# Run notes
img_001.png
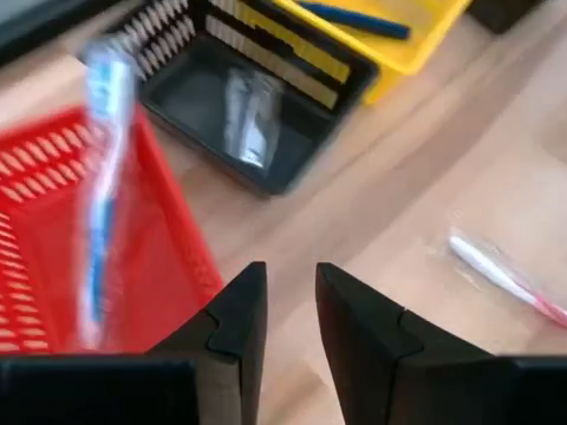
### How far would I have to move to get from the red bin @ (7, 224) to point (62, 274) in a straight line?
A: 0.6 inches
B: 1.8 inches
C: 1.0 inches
B

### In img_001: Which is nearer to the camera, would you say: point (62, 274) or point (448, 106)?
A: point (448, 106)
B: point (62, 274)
B

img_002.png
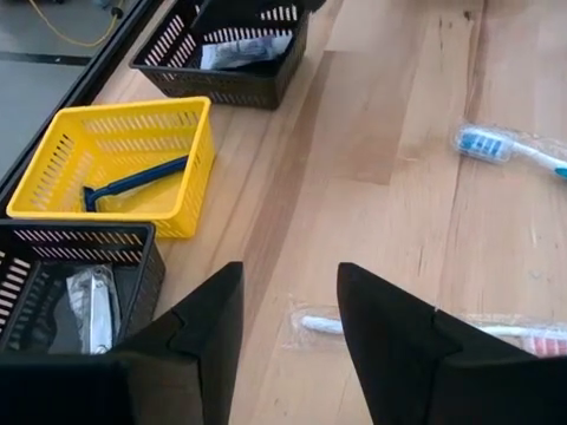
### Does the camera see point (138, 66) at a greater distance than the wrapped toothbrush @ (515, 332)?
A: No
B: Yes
B

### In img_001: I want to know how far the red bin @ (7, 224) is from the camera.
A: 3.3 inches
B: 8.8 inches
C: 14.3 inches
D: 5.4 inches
B

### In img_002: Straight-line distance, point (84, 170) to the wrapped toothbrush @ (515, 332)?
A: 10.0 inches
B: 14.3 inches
B

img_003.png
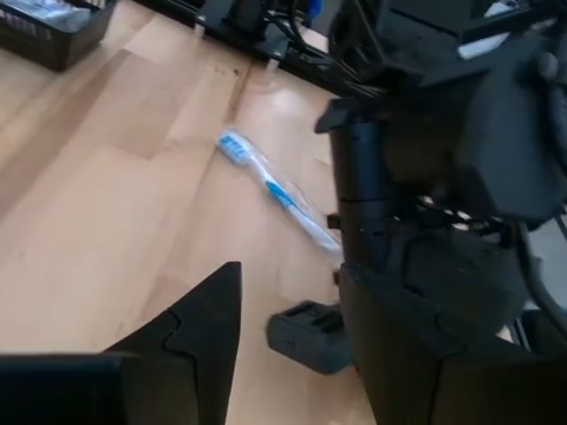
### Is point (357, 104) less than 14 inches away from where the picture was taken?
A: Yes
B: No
A

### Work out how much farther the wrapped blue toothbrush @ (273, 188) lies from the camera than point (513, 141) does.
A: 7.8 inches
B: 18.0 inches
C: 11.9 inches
A

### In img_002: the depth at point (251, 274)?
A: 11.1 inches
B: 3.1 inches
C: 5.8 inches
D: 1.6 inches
A

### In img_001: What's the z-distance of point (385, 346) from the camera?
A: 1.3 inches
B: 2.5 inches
B

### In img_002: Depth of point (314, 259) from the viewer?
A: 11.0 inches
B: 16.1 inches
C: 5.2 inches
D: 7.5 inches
A

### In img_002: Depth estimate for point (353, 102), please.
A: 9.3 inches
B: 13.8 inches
B

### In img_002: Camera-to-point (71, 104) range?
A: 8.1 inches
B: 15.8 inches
B

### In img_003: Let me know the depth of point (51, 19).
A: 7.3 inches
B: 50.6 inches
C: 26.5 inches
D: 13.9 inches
D

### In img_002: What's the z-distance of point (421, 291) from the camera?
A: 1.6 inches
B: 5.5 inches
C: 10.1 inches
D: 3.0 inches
C

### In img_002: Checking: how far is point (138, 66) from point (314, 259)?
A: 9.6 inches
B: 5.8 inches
A

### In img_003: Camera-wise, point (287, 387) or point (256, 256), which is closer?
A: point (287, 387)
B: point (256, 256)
A

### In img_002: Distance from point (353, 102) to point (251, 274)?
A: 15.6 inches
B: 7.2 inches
B

